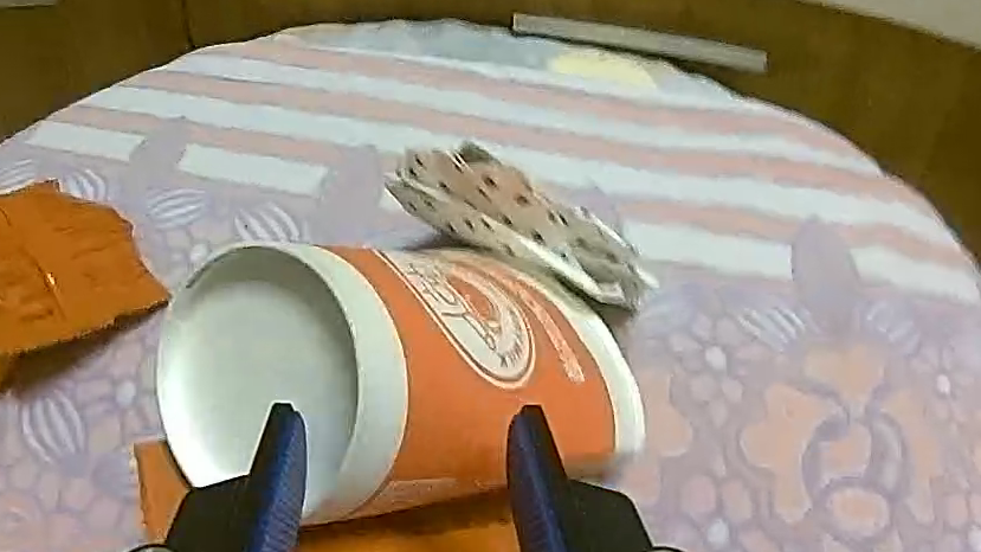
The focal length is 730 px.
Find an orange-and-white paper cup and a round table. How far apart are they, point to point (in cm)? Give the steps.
Orange-and-white paper cup: at (414, 364), depth ≈ 12.6 cm
Round table: at (947, 435), depth ≈ 20.4 cm
Offset across the image ≈ 19.7 cm
Depth offset = 20.4 − 12.6 = 7.8 cm
Distance = √(offset across the image² + depth offset²) = √(19.7² + 7.8²) = 21.2 cm
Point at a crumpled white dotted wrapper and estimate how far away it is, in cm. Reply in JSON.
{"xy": [521, 222], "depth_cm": 21.6}
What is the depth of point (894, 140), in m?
0.362
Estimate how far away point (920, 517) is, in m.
0.185
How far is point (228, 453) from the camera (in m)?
0.129
